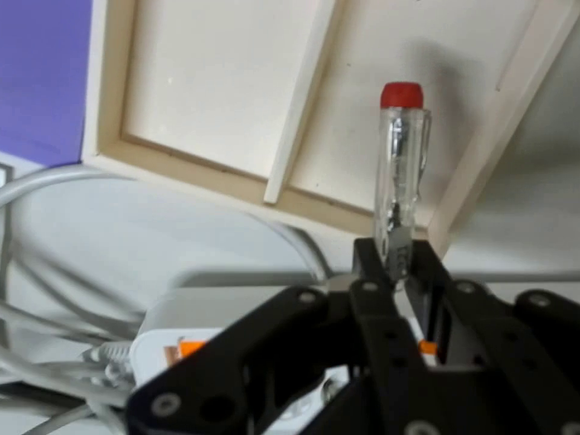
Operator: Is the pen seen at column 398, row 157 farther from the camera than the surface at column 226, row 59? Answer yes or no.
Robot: no
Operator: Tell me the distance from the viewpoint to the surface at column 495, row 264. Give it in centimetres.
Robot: around 25 cm
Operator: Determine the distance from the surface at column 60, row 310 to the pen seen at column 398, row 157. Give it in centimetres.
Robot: around 24 cm
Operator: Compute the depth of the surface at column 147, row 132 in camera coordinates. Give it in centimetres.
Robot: around 23 cm
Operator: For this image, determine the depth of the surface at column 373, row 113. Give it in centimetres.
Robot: around 22 cm
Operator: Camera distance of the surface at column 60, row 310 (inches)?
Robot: around 12 in
